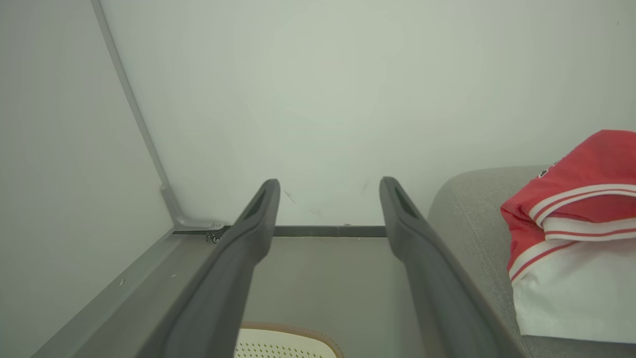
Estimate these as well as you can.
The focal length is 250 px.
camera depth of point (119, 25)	81.4 centimeters
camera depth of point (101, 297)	75.0 centimeters
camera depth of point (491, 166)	74.6 centimeters
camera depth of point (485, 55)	63.5 centimeters
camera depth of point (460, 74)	66.5 centimeters
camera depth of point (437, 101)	70.4 centimeters
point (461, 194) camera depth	49.1 centimeters
